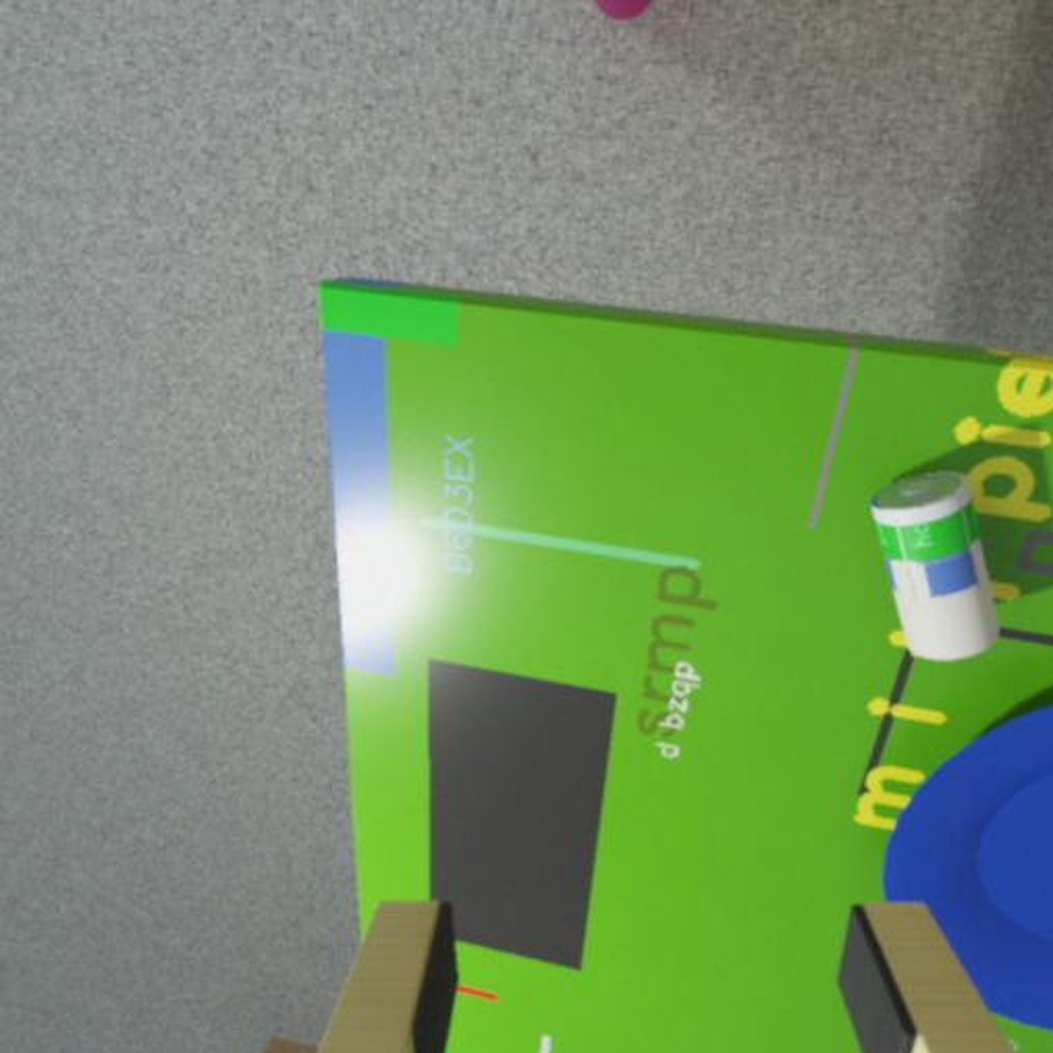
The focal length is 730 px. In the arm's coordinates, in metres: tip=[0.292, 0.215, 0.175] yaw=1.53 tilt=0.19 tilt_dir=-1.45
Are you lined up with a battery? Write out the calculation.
Battery: at (937, 565)
Going straight down, the gripper lands at: (697, 570)
Offset right in the picture ≈ 0.067 m
Offset up in the picture ≈ 0.019 m
Picture right, in the arm's axes = (cos(yaw), sin(yaw)) = (cos(1.53), sin(1.53)) = (0.041, 0.999)
Picture up, in the arm's axes = (-sin(yaw), cos(yaw)) = (-0.999, 0.041)
Move = offset right · picture right + offset up · picture up = 0.067 · (0.041, 0.999) + 0.019 · (-0.999, 0.041) = (-0.016, 0.068) m
Target = tip + move = (0.292, 0.215) + (-0.016, 0.068) = (0.276, 0.283) m
Length of the move = √((-0.016)² + 0.068²) = 0.070 m
Lined up (within 0.02 m)? 0.070 ≥ 0.02, so no
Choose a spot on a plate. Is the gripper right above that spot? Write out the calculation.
Plate: at (1049, 865)
Going straight down, the gripper lands at: (697, 570)
Offset right in the picture ≈ 0.134 m
Offset up in the picture ≈ -0.104 m
Picture right, in the arm's axes = (cos(yaw), sin(yaw)) = (cos(1.53), sin(1.53)) = (0.041, 0.999)
Picture up, in the arm's axes = (-sin(yaw), cos(yaw)) = (-0.999, 0.041)
Move = offset right · picture right + offset up · picture up = 0.134 · (0.041, 0.999) + (-0.104) · (-0.999, 0.041) = (0.109, 0.130) m
Target = tip + move = (0.292, 0.215) + (0.109, 0.130) = (0.401, 0.345) m
Length of the move = √(0.109² + 0.130²) = 0.170 m
Lined up (within 0.02 m)? 0.170 ≥ 0.02, so no
